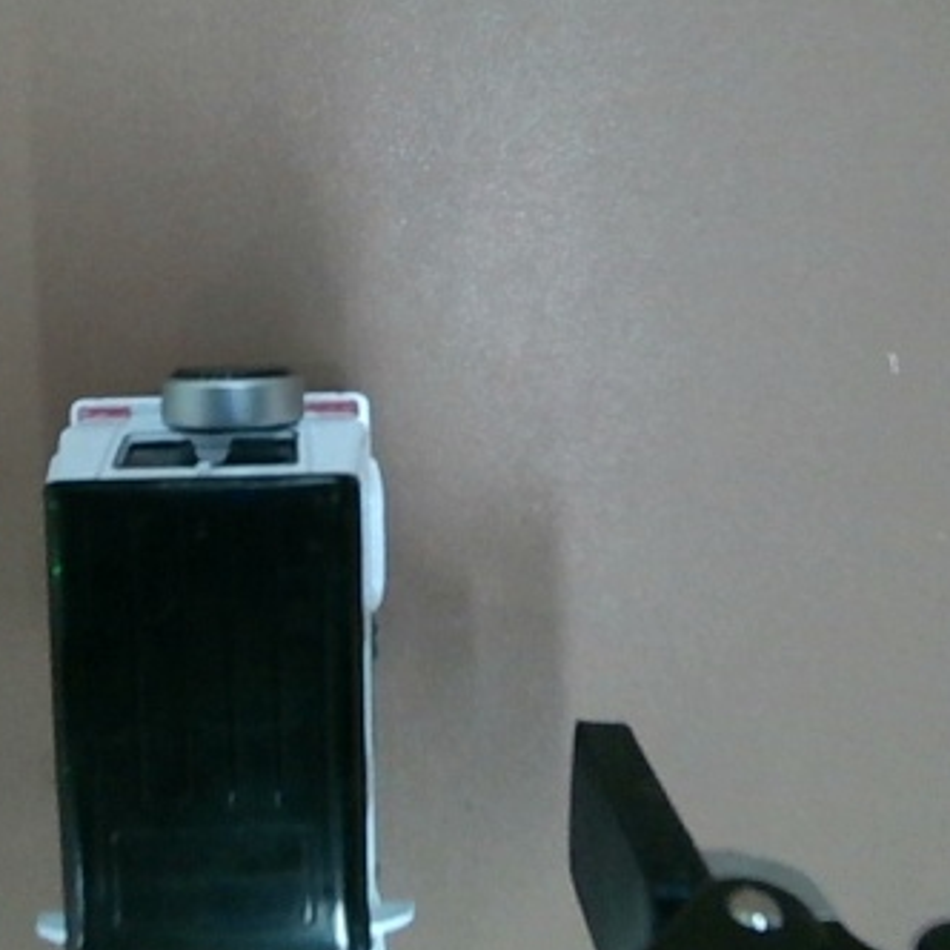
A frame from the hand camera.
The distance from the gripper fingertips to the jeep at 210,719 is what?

24 mm

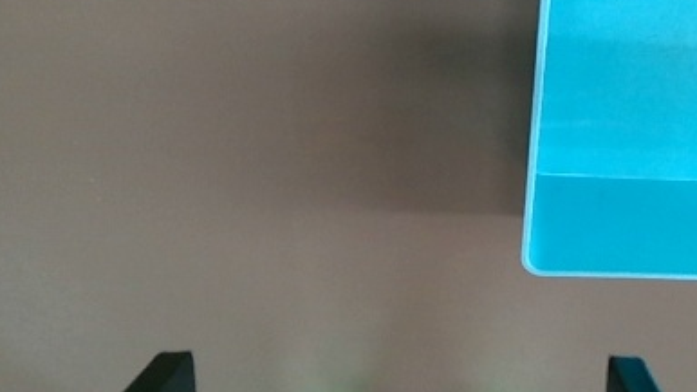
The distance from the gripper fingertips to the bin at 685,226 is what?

357 mm

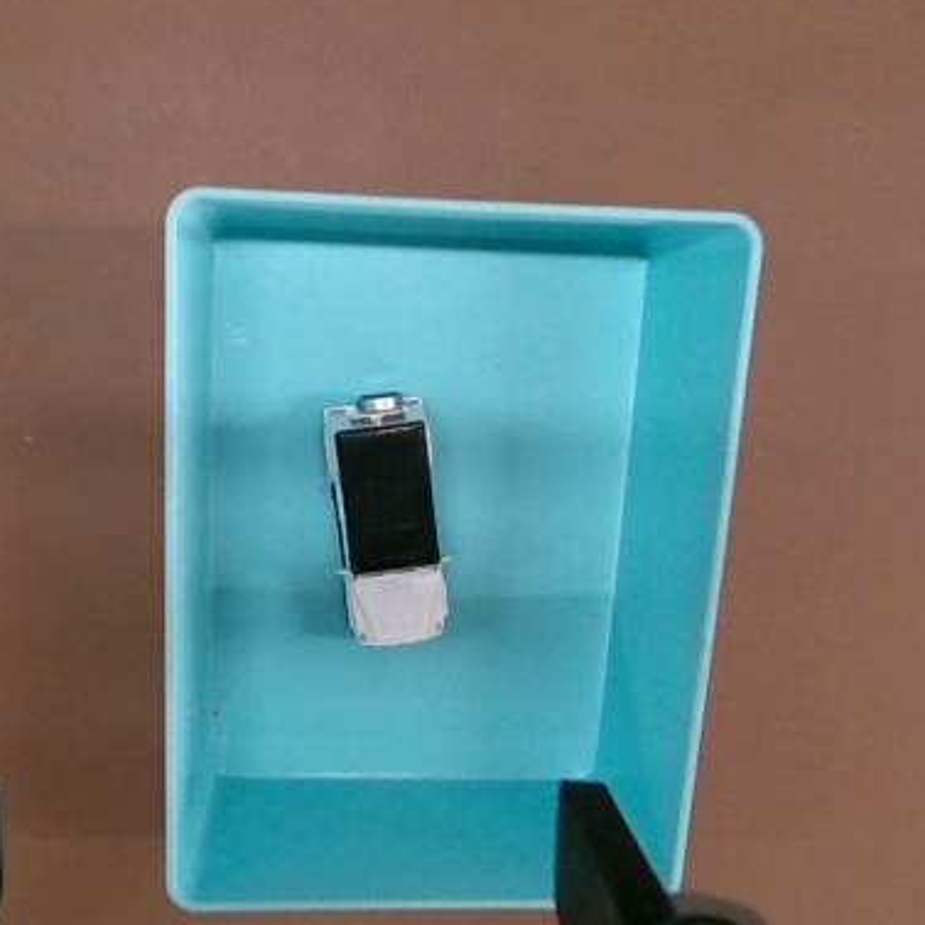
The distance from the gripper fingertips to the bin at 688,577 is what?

316 mm

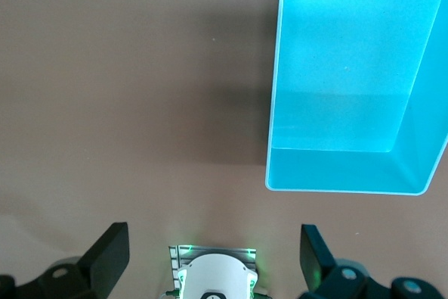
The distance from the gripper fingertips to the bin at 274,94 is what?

236 mm

